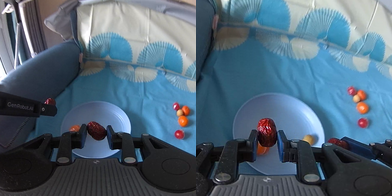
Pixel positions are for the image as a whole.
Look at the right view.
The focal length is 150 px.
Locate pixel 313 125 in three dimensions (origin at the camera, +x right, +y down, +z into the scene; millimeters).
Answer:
(49, 65, 357)

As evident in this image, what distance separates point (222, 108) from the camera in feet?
1.04

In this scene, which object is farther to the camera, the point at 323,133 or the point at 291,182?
the point at 323,133

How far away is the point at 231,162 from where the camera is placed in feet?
0.22

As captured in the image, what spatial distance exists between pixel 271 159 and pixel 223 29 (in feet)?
1.61

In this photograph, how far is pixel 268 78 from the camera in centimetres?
43.1

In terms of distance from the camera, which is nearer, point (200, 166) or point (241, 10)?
point (200, 166)

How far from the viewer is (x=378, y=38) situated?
26.82 inches

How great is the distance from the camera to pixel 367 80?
0.61 meters

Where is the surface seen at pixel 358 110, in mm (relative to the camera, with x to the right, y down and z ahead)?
(213, 40, 463)

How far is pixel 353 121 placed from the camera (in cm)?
43.1

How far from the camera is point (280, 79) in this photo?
445 millimetres

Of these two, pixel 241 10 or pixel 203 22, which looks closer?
pixel 203 22

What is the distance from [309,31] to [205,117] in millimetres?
515

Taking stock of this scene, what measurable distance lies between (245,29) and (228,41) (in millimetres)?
86

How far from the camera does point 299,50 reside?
1.901 ft

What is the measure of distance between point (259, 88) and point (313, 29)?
1.234 feet
